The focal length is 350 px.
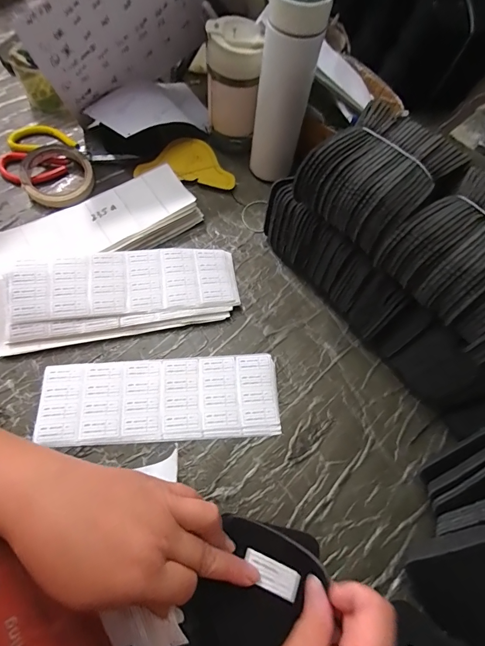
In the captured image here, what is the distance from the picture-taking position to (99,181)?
513 millimetres

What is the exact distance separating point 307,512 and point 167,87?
0.648 meters

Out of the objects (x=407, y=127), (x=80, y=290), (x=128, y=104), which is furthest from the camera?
(x=128, y=104)

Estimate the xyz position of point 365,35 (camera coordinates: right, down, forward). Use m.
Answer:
(0.218, -0.508, 0.609)

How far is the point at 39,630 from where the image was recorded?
213 millimetres

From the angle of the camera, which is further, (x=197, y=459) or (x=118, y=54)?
(x=118, y=54)

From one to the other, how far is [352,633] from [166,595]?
118 mm

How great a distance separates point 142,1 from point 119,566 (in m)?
0.589

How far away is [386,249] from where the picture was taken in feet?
1.069

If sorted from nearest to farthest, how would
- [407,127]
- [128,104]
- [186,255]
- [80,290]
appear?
[407,127]
[80,290]
[186,255]
[128,104]

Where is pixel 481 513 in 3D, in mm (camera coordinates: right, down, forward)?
(210, 168, 312)

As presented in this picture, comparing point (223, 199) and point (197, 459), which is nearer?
point (197, 459)

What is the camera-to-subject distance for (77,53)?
431mm

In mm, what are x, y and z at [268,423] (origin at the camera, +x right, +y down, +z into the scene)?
(29, 110, 388)

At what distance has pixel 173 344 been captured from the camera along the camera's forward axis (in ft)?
1.382

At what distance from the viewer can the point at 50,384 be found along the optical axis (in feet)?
1.263

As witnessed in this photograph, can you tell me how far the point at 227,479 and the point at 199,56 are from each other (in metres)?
0.654

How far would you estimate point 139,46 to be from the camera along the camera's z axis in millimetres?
481

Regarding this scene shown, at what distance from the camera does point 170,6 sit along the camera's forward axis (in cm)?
45.9

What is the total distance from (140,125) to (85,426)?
1.260ft

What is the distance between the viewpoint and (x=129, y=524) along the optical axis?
0.767 ft

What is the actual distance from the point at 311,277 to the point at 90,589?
372 millimetres

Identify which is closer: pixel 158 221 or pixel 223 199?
pixel 158 221
